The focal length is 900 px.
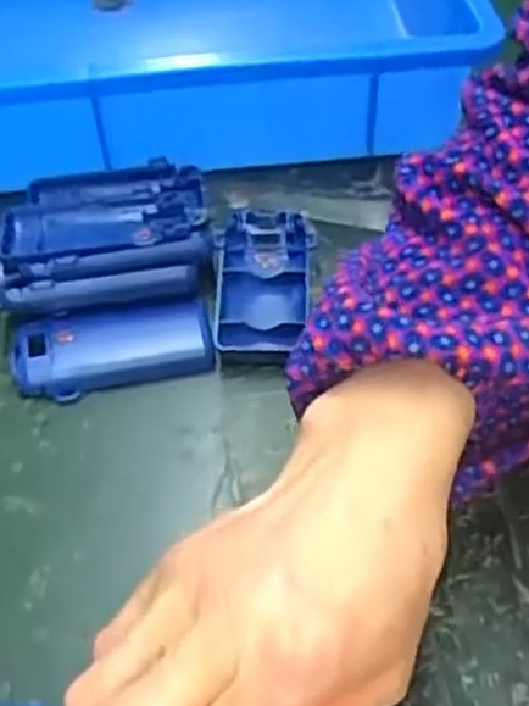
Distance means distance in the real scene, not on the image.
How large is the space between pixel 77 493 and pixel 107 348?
0.240 feet

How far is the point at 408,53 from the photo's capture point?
465mm

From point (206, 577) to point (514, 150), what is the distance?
0.177 m

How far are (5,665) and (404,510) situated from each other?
0.181 m

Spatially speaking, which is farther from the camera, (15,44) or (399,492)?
(15,44)

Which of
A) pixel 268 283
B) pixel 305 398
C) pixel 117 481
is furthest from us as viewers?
pixel 268 283

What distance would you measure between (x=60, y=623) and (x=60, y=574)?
0.067 feet

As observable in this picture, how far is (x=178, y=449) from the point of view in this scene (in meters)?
0.405

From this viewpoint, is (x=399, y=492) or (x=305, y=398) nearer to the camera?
(x=399, y=492)

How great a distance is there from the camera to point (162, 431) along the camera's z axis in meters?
0.411

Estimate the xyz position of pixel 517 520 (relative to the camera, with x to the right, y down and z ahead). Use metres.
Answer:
(0.107, 0.070, 0.374)

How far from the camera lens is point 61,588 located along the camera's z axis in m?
0.362

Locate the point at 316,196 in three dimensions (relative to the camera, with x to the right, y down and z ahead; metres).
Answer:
(0.029, -0.088, 0.512)

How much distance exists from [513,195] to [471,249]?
0.093ft

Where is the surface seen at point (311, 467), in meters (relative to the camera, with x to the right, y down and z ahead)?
(0.014, 0.035, 0.270)

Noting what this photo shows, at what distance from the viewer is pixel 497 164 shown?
313 millimetres

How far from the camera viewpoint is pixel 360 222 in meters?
0.497

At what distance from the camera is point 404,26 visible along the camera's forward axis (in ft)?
2.444

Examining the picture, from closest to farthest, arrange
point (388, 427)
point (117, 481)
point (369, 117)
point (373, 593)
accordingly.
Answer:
point (373, 593), point (388, 427), point (117, 481), point (369, 117)

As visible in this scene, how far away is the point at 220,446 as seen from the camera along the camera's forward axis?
15.85 inches

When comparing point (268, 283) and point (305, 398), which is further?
point (268, 283)

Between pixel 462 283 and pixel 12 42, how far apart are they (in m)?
0.528

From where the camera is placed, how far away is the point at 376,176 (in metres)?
0.516
